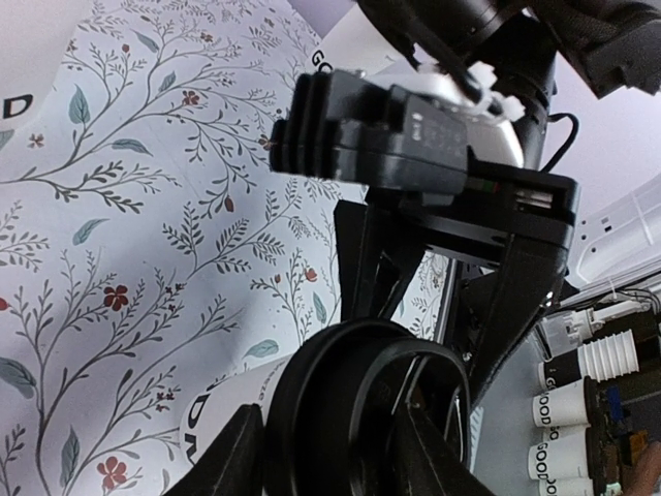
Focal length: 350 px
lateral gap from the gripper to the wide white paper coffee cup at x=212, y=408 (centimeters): 4.8 left
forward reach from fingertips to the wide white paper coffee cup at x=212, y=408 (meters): 0.025
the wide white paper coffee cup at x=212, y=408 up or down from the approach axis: down
